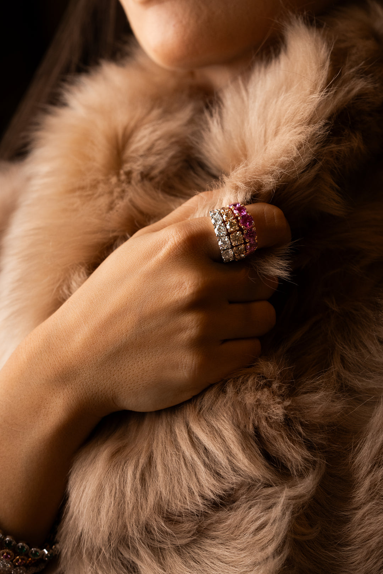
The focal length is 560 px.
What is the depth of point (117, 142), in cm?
27.6
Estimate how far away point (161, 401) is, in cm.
22.3
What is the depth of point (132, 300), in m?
0.223
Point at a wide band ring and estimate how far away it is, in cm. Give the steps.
Pixel: (234, 231)
Edge pixels: (228, 205), (240, 259)
Apparent size = √((240 − 228)² + (259 − 205)²) = 55 px
True size ≈ 2.1 cm
Depth = focal length × true size / apparent size = 560 × 2.1 / 55 = 21.4 cm
